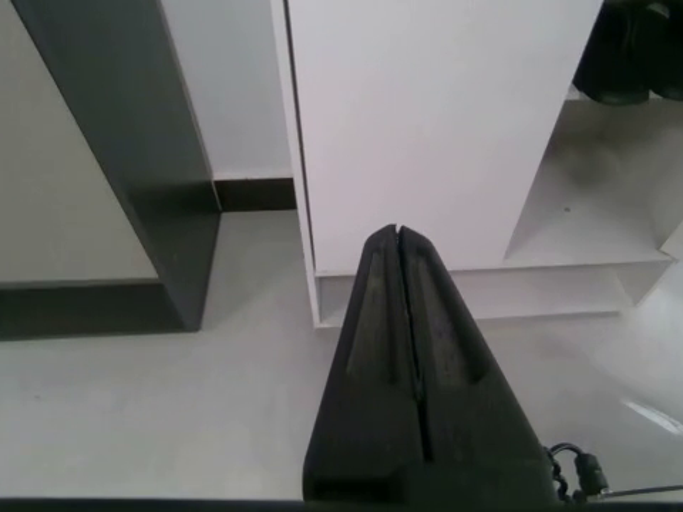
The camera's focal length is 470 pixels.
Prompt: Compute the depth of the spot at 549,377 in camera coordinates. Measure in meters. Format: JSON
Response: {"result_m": 0.644}

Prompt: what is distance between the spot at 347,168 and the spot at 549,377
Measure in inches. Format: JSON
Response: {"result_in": 16.8}

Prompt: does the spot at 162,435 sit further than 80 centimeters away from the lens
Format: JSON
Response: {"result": false}

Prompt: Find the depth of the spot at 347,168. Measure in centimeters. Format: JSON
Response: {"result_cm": 47.4}

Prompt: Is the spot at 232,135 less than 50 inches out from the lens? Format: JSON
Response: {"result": true}

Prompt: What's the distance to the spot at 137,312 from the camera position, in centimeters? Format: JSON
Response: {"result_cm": 69.7}

